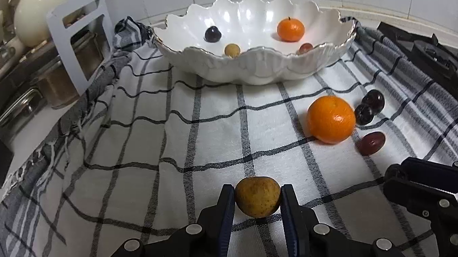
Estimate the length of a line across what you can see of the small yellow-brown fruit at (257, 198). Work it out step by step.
Actual size: about 2.4 cm
Edges: (257, 176), (257, 218)
Size in the image = 218 - 176 = 42 px
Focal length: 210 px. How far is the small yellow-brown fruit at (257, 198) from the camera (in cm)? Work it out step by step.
Distance from the camera = focal length * actual size / size in the image = 210 * 2.4 / 42 = 12.0 cm
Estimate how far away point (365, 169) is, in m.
0.167
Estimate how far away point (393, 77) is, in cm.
25.3
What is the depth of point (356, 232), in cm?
13.0
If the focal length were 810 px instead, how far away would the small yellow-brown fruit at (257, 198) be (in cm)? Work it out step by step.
Distance from the camera = focal length * actual size / size in the image = 810 * 2.4 / 42 = 46.3 cm
